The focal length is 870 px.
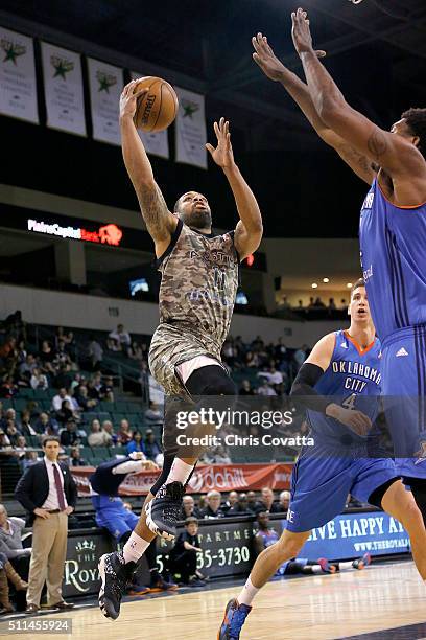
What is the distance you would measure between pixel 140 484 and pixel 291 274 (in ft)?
73.9

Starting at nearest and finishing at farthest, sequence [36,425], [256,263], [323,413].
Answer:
[323,413] < [36,425] < [256,263]

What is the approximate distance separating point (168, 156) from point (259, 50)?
57.1 ft

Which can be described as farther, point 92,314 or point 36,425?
point 92,314

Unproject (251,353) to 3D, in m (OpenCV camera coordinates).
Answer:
(1.27, 1.13, 29.05)

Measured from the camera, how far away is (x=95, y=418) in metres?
20.2

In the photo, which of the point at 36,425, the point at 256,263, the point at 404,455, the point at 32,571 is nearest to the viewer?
the point at 404,455

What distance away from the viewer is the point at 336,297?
138 ft

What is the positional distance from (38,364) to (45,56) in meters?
7.52

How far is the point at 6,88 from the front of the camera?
61.5 feet

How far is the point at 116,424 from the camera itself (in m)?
20.9

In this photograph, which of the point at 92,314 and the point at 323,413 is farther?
the point at 92,314

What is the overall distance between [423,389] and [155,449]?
601 inches

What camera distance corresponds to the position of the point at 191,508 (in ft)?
43.7

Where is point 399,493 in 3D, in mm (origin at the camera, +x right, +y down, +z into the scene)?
(1178, 1092, 5492)

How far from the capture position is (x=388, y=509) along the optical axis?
554 centimetres

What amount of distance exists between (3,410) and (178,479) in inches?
571

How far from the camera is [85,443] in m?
18.0

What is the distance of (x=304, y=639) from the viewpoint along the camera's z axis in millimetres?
6090

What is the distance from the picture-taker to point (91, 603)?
33.9 ft

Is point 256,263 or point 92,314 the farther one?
point 256,263

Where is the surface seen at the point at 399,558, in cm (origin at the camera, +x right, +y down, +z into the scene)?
(339, 434, 1580)

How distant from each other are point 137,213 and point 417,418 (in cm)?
2707
